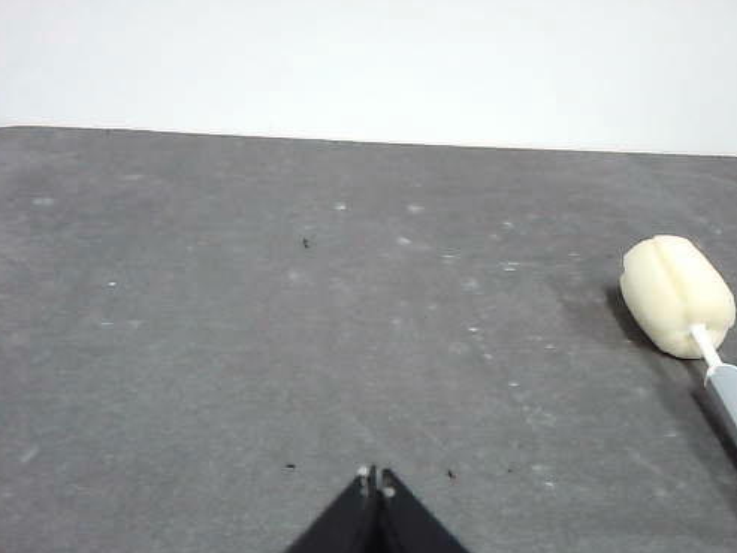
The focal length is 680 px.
**Question:** For alignment with the sponge at (671, 287), what lateral step should the arm take? [millimetres]
**Answer:** It comes to 169 millimetres right.

**Question:** What is the projected distance from the fingertips to the sponge at (671, 287) along the approach direction? [millimetres]
**Answer:** 275 millimetres along the approach axis.

